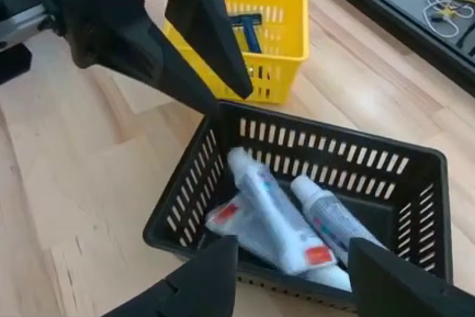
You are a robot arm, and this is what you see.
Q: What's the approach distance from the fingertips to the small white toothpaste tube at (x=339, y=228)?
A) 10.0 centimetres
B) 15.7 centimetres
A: A
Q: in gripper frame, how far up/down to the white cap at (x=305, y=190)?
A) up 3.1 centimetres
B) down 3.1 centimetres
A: B
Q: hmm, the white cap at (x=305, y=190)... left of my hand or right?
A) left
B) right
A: B
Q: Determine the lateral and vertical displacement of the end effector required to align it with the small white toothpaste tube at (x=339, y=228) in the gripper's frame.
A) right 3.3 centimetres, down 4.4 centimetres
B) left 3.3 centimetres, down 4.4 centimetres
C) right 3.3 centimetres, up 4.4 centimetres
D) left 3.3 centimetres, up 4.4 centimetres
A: A
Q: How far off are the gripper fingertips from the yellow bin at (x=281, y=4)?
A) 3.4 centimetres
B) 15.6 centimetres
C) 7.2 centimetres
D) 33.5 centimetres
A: D
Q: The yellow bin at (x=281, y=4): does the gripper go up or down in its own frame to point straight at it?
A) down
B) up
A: B
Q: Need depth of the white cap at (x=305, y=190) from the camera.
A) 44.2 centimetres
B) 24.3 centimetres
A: B
